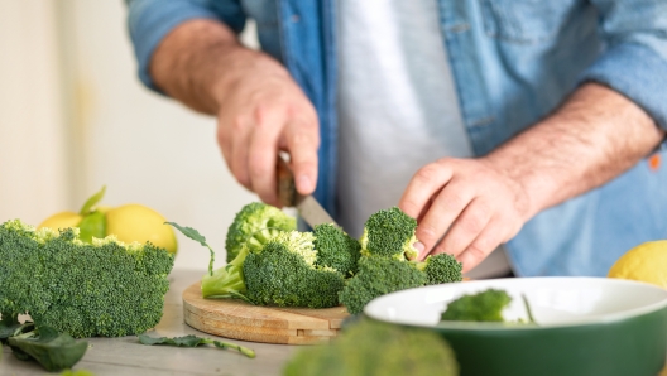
the knife measured width: 0.031 metres
the leafy green vegetable located at x=193, y=343 overall length: 0.101 metres
the knife z distance from camera: 1.257 metres
the green broccoli located at x=291, y=274 physical width: 0.095 metres
Euclidean distance the leafy green vegetable located at x=193, y=343 to the yellow lemon located at x=140, y=226: 0.314 metres
camera-nearest of the yellow lemon located at x=140, y=226 and the green broccoli located at x=291, y=274: the green broccoli
